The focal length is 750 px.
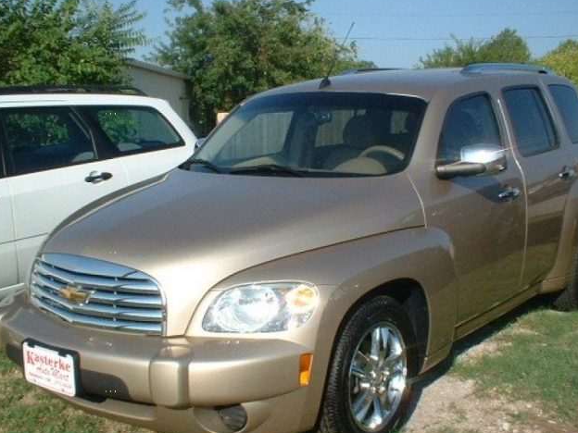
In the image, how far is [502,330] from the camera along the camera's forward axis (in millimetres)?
5235

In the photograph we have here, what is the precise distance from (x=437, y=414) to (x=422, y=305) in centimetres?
64

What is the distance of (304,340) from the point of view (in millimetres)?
2996

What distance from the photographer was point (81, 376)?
10.2ft

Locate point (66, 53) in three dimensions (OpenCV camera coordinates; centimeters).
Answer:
(-363, -266, 1210)

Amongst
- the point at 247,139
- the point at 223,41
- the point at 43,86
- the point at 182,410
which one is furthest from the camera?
the point at 223,41

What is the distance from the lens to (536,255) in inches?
189

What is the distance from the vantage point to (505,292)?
177 inches

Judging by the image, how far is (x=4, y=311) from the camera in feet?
12.0

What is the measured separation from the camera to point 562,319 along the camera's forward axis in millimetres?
5437

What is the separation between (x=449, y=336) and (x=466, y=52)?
4041 centimetres

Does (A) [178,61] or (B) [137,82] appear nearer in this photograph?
(B) [137,82]

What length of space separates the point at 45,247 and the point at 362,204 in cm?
155

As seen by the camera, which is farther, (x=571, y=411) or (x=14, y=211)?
(x=14, y=211)

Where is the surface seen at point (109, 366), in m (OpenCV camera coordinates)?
(-0.72, 0.61, 3.02)

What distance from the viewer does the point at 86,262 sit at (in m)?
3.28

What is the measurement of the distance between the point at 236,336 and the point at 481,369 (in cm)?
205

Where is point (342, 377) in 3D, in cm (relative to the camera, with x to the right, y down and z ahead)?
(23, 69, 318)

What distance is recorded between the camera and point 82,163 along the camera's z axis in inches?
235

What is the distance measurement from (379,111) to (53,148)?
283cm

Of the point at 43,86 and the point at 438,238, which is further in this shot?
the point at 43,86

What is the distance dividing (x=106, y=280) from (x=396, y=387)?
147 cm

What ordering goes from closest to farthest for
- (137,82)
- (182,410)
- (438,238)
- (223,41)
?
1. (182,410)
2. (438,238)
3. (137,82)
4. (223,41)
